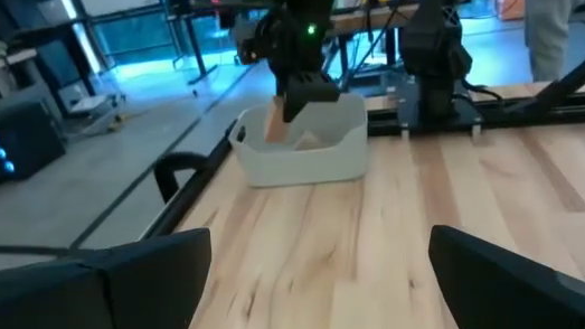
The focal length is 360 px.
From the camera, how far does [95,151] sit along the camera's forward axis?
3.064 m

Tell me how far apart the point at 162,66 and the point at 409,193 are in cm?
462.9

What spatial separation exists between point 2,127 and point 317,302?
3.233 metres

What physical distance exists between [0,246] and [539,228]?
101.96 inches

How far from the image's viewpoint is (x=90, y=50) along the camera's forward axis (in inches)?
167.38

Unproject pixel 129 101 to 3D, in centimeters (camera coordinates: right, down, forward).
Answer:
(-182.0, -70.0, 401.9)

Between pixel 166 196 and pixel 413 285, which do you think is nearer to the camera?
pixel 413 285

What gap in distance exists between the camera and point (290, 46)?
16.91 inches

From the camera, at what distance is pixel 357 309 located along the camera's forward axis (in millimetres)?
329

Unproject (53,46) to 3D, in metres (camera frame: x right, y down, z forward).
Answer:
(-2.435, -1.197, 3.660)

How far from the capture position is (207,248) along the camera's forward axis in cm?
10.7

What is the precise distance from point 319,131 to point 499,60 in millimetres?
2967

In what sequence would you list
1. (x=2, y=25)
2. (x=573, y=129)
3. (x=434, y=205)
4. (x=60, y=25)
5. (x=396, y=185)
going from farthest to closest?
(x=60, y=25)
(x=2, y=25)
(x=573, y=129)
(x=396, y=185)
(x=434, y=205)

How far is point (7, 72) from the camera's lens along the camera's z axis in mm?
3244

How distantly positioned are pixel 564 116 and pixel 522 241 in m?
0.295

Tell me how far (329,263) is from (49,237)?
7.228ft

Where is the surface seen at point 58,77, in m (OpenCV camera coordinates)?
(-2.397, -0.886, 3.679)

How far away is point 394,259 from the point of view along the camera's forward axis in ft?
1.230

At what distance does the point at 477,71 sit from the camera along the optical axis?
112.29 inches

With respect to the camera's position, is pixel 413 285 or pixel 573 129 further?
pixel 573 129

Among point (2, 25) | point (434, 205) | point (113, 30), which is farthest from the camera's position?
point (113, 30)

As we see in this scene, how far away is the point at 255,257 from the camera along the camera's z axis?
16.15 inches
